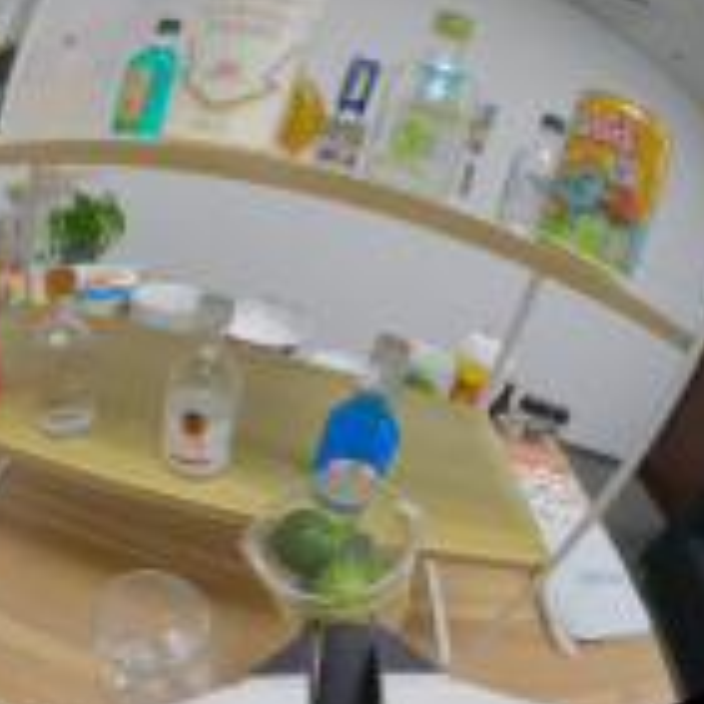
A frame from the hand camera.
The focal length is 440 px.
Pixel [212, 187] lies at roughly 184.7cm from the camera.
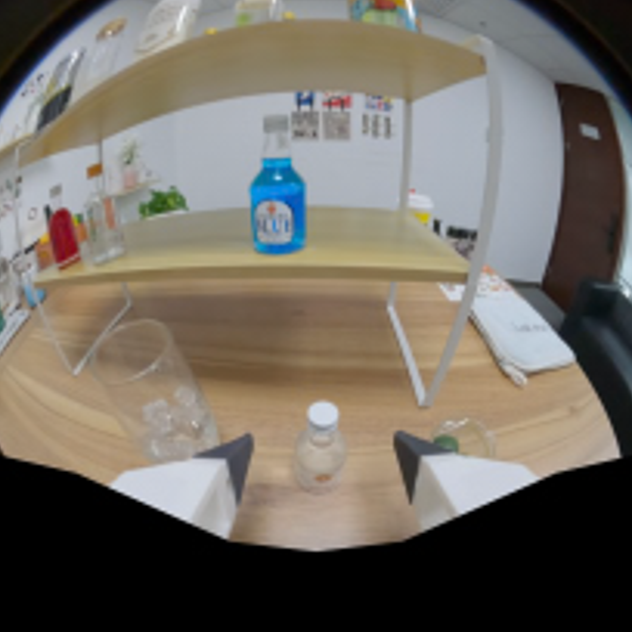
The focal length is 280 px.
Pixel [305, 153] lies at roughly 166.6cm from the camera.
